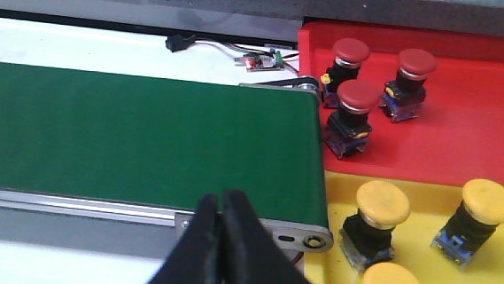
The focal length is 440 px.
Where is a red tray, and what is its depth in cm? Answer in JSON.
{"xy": [452, 145], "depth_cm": 45.9}
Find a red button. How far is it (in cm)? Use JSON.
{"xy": [351, 51], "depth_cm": 45.2}
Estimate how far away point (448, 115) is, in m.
0.49
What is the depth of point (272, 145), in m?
0.36
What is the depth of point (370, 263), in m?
0.34
